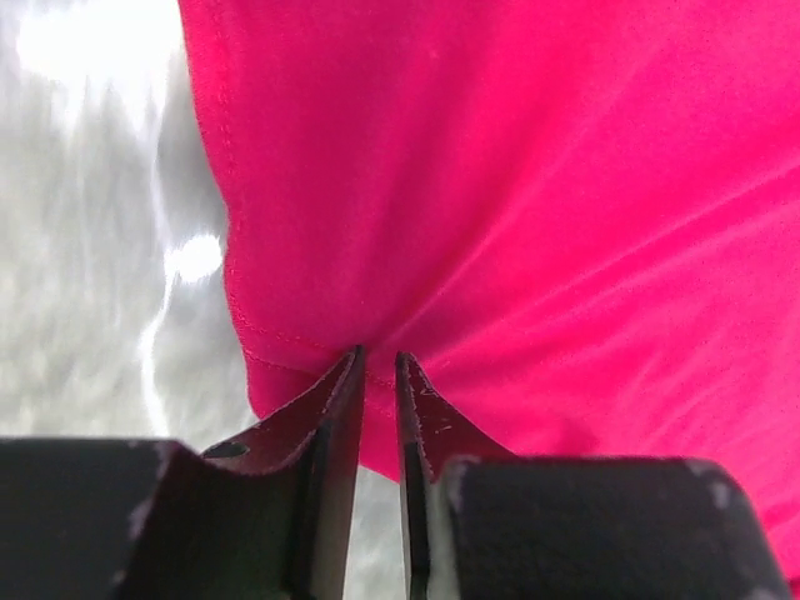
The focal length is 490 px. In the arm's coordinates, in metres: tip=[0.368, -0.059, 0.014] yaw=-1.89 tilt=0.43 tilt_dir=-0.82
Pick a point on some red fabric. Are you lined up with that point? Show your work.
Red fabric: at (540, 196)
Going straight down, the gripper lands at: (375, 350)
Offset right in the picture ≈ 0.047 m
Offset up in the picture ≈ 0.048 m
Picture right, in the arm's axes = (cos(yaw), sin(yaw)) = (cos(-1.89), sin(-1.89)) = (-0.314, -0.949)
Picture up, in the arm's axes = (-sin(yaw), cos(yaw)) = (0.949, -0.314)
Move = offset right · picture right + offset up · picture up = 0.047 · (-0.314, -0.949) + 0.048 · (0.949, -0.314) = (0.031, -0.060) m
Goal = tip + move = (0.368, -0.059) + (0.031, -0.060) = (0.399, -0.119) m
Length of the move = √(0.031² + (-0.060)²) = 0.068 m
Lined up (within 0.02 m)? 0.068 ≥ 0.02, so no
